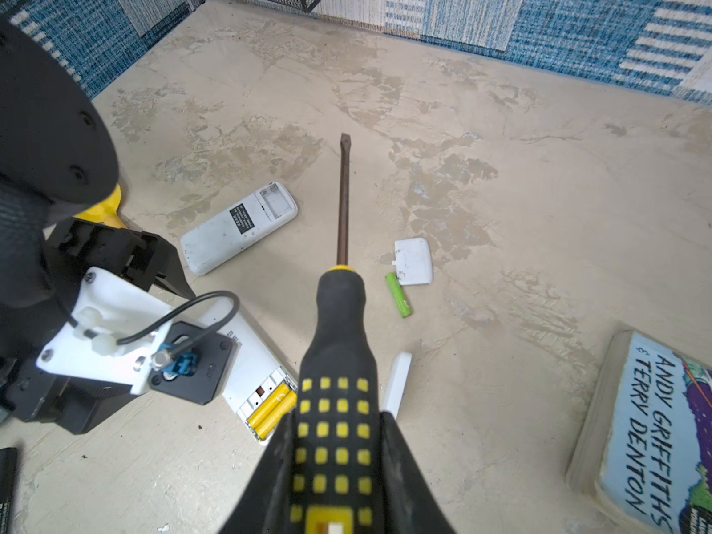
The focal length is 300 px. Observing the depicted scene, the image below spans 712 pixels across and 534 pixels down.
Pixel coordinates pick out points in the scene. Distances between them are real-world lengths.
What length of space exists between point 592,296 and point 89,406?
1.302 ft

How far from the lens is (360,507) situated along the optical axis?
0.201 feet

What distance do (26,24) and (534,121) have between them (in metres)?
0.76

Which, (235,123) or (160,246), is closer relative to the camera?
(160,246)

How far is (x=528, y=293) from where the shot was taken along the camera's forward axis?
11.74 inches

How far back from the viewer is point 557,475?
240 mm

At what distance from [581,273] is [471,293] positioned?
106 mm

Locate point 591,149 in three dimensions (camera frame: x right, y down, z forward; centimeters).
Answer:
(26.8, -12.7, 36.5)

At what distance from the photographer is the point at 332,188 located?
0.36 meters

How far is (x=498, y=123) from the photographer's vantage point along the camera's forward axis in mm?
391

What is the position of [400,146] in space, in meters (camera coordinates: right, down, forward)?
(0.055, -0.144, 0.385)

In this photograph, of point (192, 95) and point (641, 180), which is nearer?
point (641, 180)

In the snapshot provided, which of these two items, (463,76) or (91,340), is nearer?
(91,340)

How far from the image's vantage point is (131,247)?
17.3cm

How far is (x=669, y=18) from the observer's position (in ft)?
1.20

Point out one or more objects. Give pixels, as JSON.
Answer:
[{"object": "screwdriver", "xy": [339, 345]}]

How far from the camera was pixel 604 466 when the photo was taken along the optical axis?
0.21m

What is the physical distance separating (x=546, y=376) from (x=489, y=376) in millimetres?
46
